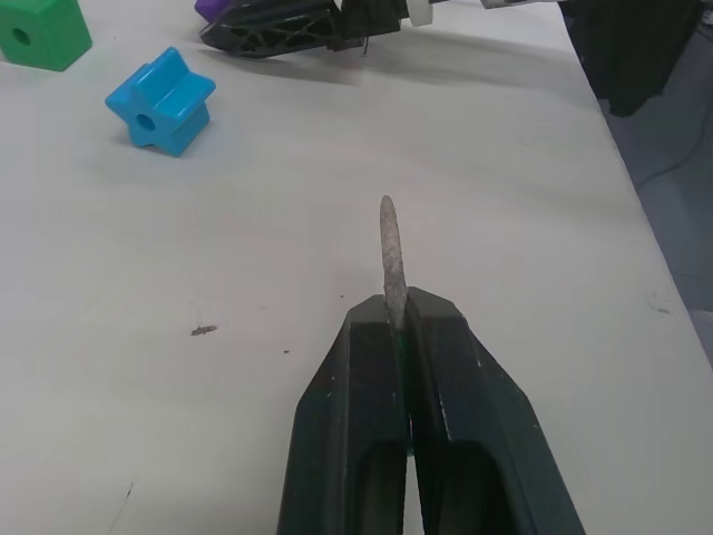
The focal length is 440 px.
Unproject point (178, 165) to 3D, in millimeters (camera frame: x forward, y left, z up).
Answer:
(176, 71, 40)

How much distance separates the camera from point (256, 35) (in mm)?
213

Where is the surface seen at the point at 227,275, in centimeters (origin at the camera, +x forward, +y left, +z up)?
(14.4, 4.2, -0.3)

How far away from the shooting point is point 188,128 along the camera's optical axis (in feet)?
0.582

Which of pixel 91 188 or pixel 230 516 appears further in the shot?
pixel 91 188

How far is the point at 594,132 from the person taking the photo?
222mm

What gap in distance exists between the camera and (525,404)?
0.066 m

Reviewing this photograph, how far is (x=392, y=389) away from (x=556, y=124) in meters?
0.206

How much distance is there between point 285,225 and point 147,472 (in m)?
0.089

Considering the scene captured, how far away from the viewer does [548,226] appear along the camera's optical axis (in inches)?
6.89

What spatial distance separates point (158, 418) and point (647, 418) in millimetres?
139

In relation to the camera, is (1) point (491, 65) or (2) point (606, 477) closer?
(2) point (606, 477)

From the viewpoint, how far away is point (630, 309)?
153mm

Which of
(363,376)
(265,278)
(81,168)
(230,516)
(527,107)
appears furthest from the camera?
(527,107)

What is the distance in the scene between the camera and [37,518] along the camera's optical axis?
0.098m

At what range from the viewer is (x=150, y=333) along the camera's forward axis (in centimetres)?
12.8

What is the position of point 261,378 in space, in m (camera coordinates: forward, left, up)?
(0.123, 0.026, -0.032)

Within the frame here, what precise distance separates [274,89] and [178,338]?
0.455 ft

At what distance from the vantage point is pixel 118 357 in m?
0.123

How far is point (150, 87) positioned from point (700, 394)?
0.213m

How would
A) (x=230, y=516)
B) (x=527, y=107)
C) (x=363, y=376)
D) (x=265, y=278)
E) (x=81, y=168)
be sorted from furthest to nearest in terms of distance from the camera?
(x=527, y=107), (x=81, y=168), (x=265, y=278), (x=230, y=516), (x=363, y=376)

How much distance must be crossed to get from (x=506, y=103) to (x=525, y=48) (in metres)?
0.072

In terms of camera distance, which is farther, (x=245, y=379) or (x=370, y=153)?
(x=370, y=153)
